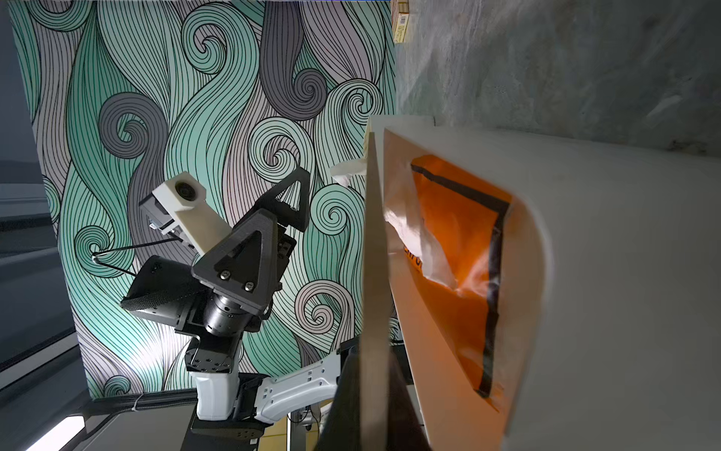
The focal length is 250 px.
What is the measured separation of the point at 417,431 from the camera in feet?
0.205

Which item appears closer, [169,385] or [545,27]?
[545,27]

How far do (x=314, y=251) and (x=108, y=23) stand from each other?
2.464 ft

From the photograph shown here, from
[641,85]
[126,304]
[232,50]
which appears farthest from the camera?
[232,50]

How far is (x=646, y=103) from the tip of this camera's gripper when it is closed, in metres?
0.145

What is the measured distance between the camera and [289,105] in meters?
0.703

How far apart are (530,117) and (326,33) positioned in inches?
27.70

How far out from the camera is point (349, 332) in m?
0.805

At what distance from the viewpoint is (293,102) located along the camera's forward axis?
0.703 m

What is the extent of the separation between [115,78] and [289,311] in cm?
74.4

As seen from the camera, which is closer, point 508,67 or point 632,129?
point 632,129

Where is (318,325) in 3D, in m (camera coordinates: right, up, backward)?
(-0.151, -0.301, -0.793)

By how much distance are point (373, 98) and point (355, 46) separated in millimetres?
135

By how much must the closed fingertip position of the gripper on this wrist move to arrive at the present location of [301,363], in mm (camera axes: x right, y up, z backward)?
(-209, -367, -709)

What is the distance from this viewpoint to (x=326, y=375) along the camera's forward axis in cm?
44.2

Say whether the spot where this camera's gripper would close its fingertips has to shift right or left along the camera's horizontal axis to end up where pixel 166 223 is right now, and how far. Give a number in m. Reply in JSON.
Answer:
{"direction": "left", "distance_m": 0.203}

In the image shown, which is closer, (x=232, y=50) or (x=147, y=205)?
(x=147, y=205)

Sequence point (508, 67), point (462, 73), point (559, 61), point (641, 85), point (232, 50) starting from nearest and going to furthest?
1. point (641, 85)
2. point (559, 61)
3. point (508, 67)
4. point (462, 73)
5. point (232, 50)

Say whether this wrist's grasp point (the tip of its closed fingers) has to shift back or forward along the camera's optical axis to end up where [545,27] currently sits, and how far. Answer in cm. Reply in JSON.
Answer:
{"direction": "forward", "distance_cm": 4.9}

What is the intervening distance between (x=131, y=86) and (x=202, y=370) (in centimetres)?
73.1

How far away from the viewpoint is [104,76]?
0.654 meters

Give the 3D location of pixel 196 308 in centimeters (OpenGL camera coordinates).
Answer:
(-20.3, -9.6, -30.0)

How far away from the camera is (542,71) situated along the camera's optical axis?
0.148 meters

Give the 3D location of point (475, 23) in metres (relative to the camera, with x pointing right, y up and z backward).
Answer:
(0.092, 0.157, -0.214)

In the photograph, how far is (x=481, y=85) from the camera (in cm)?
21.1

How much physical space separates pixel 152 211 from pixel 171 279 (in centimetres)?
8.2

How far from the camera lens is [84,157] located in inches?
26.60
